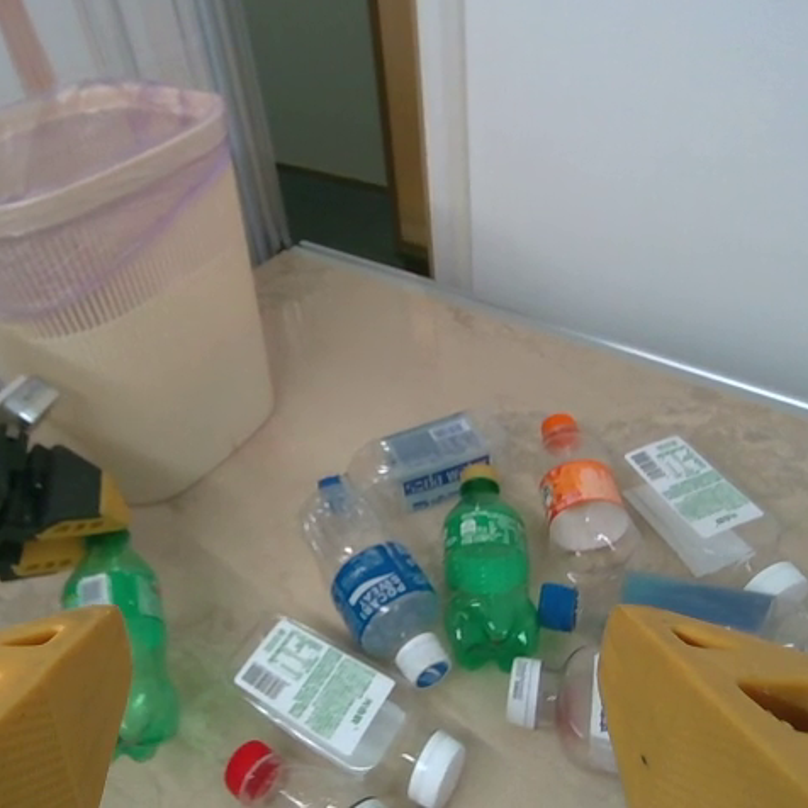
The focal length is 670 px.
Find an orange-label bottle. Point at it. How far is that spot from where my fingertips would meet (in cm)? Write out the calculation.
Where the fingertips would meet: pixel (364, 637), depth ≈ 9.4 cm
Orange-label bottle: pixel (572, 484), depth ≈ 49.6 cm
Forward = object depth − fingertip depth = 49.6 − 9.4 = 40.2 cm
Right of the fingertips ≈ 15.8 cm
Down from the fingertips ≈ 3.2 cm
Straight-line distance = √(forward² + right² + down²) = √(40.2² + 15.8² + 3.2²) = 43.3 cm
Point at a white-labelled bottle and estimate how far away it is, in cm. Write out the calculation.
Location: (347, 710)
Opposite edges: (324, 757), (378, 671)
Apparent size = √((378 − 324)² + (757 − 671)²) = 102 px
True size ≈ 5.9 cm
Distance from the camera = focal length × true size ÷ apparent size = 670 × 5.9 ÷ 102 = 38.8 cm
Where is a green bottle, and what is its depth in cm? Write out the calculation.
Location: (489, 608)
Opposite edges: (445, 566), (528, 566)
Apparent size = 528 − 445 = 83 px
True size ≈ 5.7 cm
Distance from the camera = focal length × true size ÷ apparent size = 670 × 5.7 ÷ 83 = 46.0 cm
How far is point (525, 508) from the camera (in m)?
0.558
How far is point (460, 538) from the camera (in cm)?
47.4
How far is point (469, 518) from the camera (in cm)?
48.2
